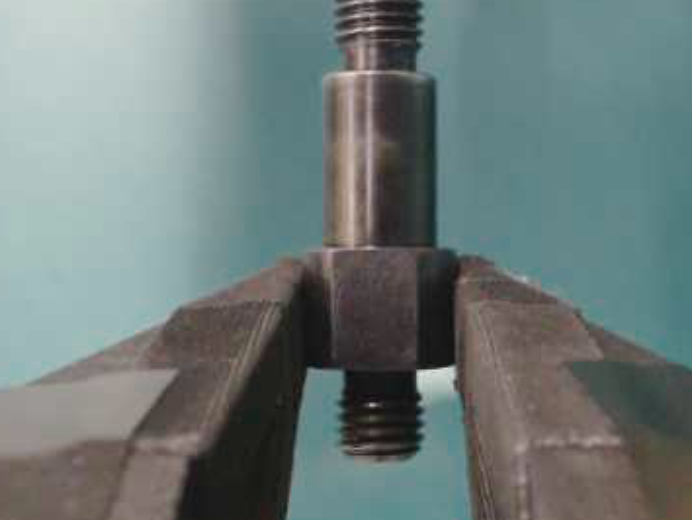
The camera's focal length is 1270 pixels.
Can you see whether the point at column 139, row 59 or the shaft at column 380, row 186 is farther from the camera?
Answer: point at column 139, row 59
